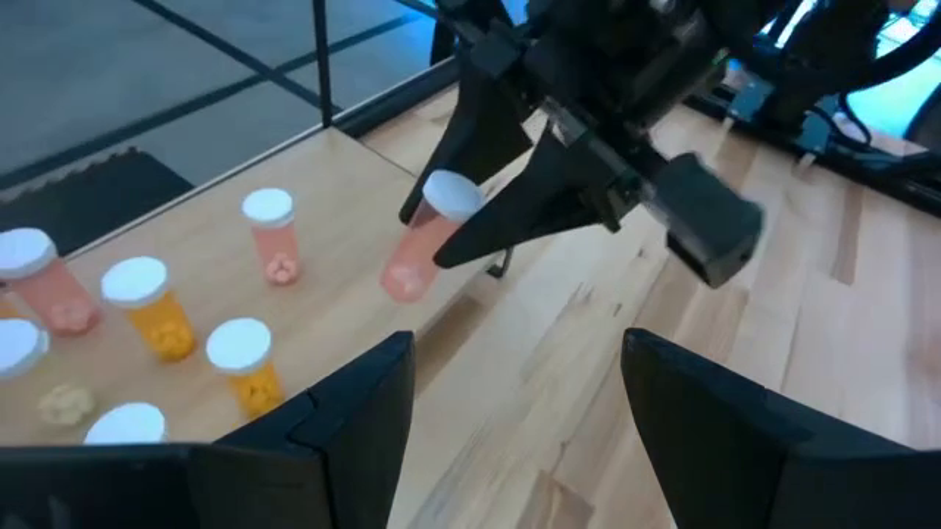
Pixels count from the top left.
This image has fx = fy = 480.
### Which way to the pink bottle near (34, 271) from the tool tip, left or right?
A. left
B. right
A.

### right of the claw: the small pinkish-red bottle near (266, 204)?
A. No
B. Yes
A.

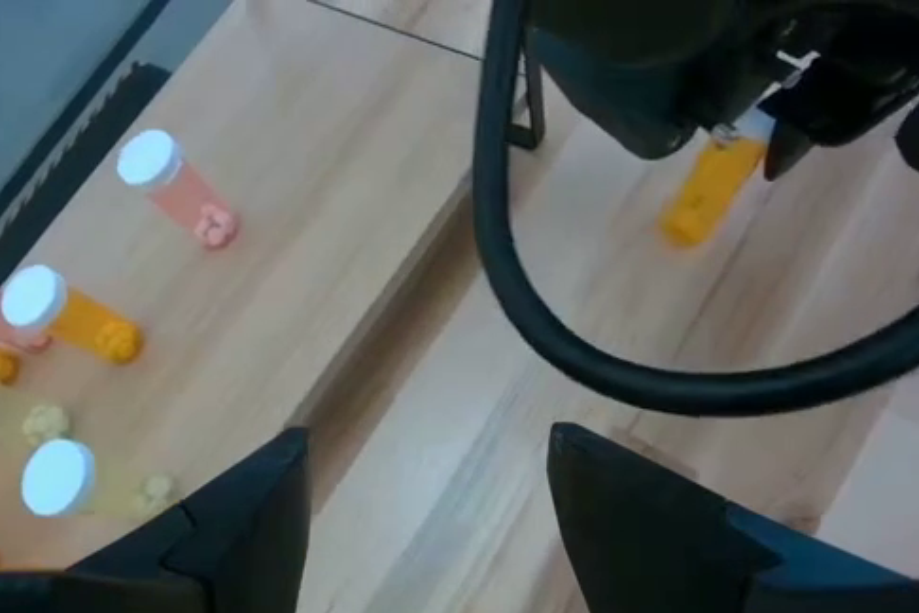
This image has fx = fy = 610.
### Which way to the white cap near (57, 473) from the tool tip, left or right?
A. left
B. right
A.

### right of the claw: the pink bottle near (154, 169)?
A. No
B. Yes
A.

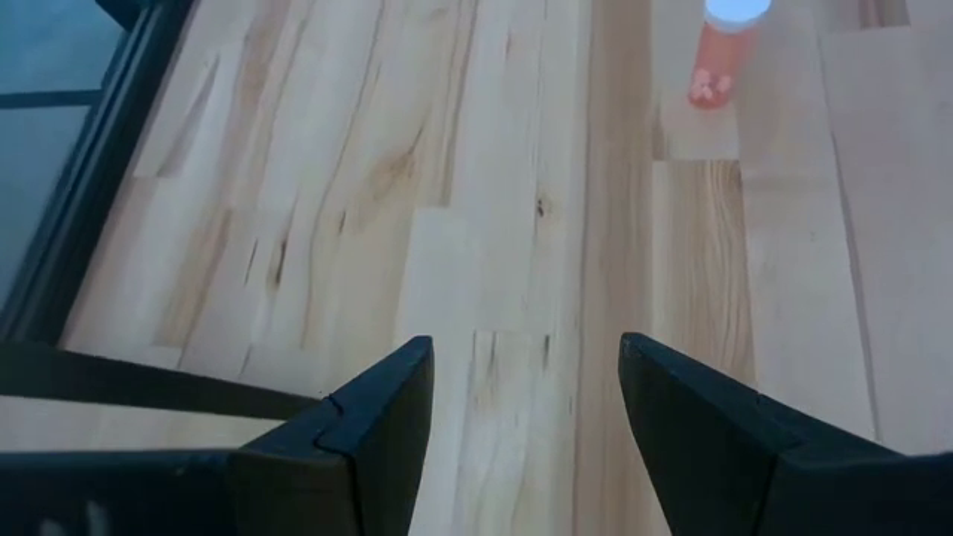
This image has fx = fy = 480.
### Which way to the small orange medicine bottle from the tool tip, left or right?
A. left
B. right
B.

